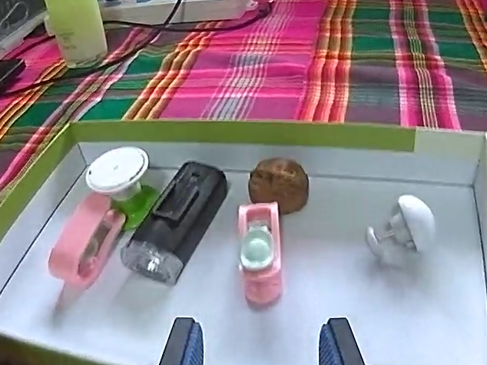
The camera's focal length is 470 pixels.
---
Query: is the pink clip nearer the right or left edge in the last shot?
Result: Left
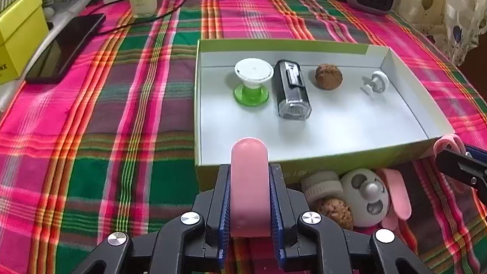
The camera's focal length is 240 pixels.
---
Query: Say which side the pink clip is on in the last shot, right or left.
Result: Right
